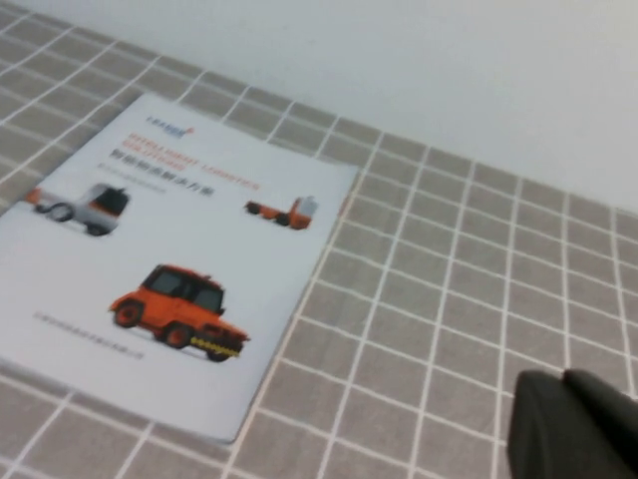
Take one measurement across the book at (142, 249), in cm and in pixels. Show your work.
Real size ≈ 21.2 cm
Endpoints: (20, 200), (294, 310)
Apparent size = √((294 - 20)² + (310 - 200)²) = 295 px
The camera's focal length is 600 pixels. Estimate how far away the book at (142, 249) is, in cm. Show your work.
Distance = focal length × real size / apparent size = 600 × 21.2 / 295 = 43.1 cm
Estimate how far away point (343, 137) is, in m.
0.601
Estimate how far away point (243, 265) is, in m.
0.441
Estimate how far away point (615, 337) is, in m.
0.477
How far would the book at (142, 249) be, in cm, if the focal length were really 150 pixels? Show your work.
Distance = focal length × real size / apparent size = 150 × 21.2 / 295 = 10.8 cm
